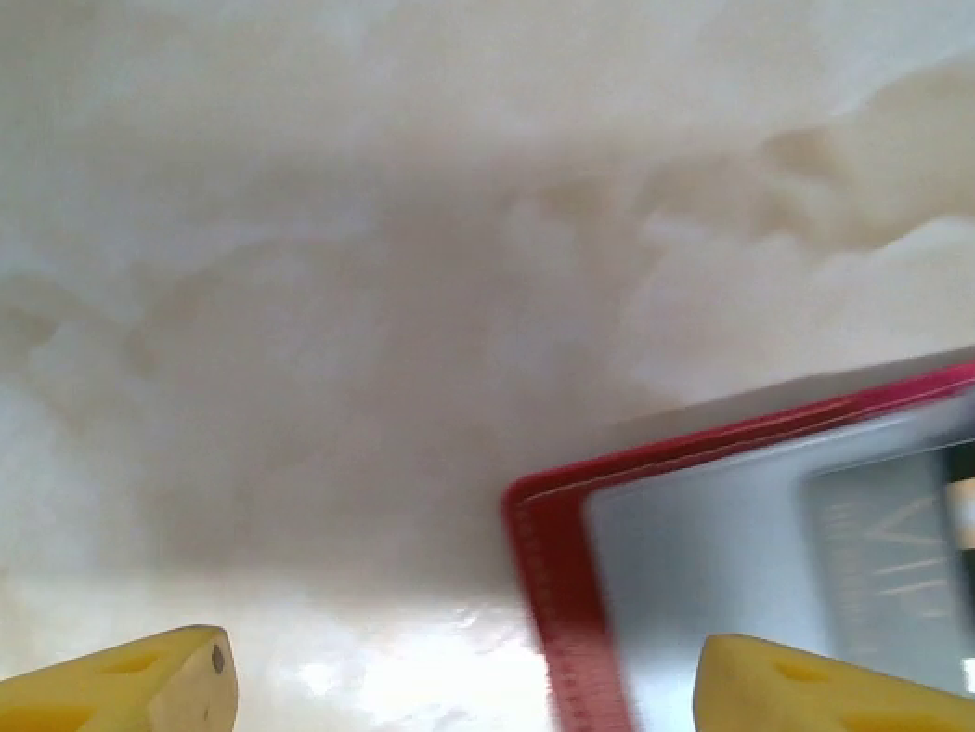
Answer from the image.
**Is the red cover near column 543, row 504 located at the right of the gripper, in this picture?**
yes

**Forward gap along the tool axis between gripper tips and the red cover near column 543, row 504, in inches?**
1.4 in

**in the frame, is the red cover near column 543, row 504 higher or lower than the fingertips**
higher

